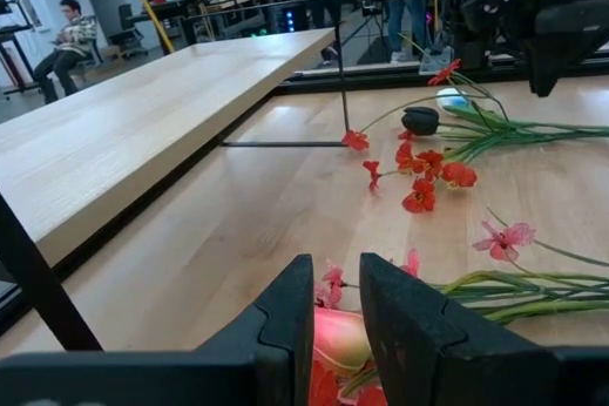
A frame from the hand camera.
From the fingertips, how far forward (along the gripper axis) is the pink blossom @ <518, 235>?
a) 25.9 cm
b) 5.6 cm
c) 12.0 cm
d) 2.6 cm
c
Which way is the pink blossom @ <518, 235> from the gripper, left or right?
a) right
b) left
a
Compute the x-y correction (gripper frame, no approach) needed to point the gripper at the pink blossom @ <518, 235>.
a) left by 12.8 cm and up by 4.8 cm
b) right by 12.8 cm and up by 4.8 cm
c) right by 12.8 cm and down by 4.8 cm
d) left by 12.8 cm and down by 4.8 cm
c
